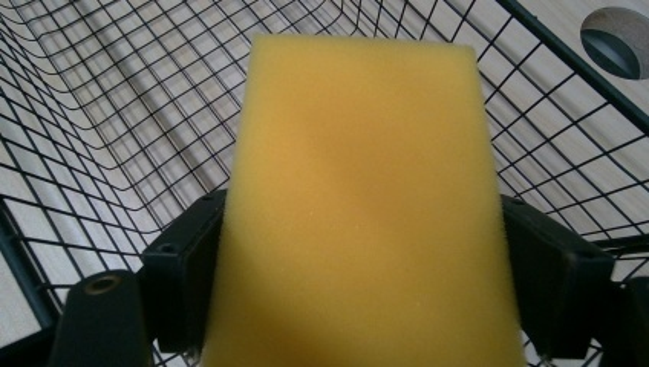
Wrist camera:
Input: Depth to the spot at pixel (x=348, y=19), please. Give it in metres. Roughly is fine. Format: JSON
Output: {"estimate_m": 0.20}
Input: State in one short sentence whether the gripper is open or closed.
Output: The gripper is closed on an object.
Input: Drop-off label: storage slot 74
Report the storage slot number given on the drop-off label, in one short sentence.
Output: The storage slot number is 74.
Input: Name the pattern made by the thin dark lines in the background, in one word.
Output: Grid
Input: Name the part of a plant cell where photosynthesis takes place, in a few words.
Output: The chloroplast
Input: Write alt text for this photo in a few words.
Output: Yellow sponge held over a wire basket
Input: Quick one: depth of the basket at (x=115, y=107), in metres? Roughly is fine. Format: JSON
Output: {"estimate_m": 0.17}
